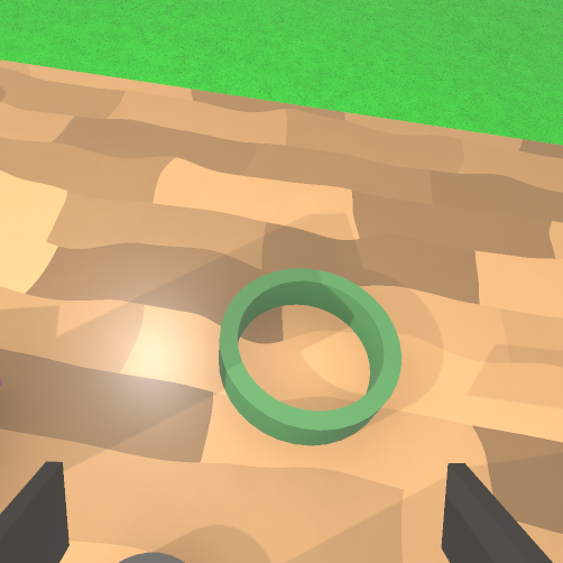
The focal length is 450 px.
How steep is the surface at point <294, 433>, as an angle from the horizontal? 90 deg
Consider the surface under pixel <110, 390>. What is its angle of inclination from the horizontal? 0 deg
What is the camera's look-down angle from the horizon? 52 deg
